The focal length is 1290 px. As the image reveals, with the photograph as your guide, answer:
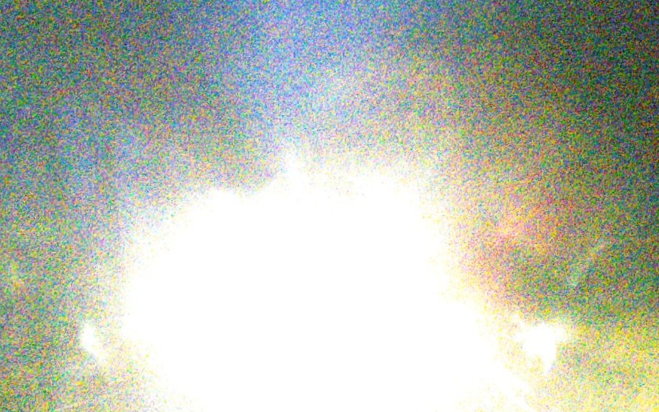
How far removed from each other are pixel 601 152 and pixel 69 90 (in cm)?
1650

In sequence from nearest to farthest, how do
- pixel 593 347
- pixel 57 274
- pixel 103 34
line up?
1. pixel 593 347
2. pixel 103 34
3. pixel 57 274

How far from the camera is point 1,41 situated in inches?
1281

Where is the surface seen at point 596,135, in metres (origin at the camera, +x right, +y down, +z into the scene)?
(8.55, -2.17, 41.13)

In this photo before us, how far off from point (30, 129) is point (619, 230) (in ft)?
57.9

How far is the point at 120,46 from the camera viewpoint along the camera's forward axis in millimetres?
33492

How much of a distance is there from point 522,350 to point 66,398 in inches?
352

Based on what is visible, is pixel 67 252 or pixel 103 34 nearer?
pixel 103 34

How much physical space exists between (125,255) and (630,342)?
24.9 meters

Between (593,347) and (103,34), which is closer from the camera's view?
(593,347)

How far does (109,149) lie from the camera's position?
159 feet

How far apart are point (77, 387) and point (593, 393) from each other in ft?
36.1

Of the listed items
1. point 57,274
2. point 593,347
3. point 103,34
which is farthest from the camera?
point 57,274

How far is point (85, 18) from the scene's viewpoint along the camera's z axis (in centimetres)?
3327

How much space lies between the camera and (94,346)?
25.5 metres

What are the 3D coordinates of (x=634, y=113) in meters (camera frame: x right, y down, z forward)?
(9.64, -2.81, 40.38)

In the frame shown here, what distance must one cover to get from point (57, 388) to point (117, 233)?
77.1ft

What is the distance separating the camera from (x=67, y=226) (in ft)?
126

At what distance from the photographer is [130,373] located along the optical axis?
28162 mm

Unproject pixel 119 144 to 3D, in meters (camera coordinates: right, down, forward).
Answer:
(-7.67, -2.11, 48.39)

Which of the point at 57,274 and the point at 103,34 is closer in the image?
the point at 103,34

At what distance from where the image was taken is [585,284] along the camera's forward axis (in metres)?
51.6

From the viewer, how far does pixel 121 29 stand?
33756 millimetres
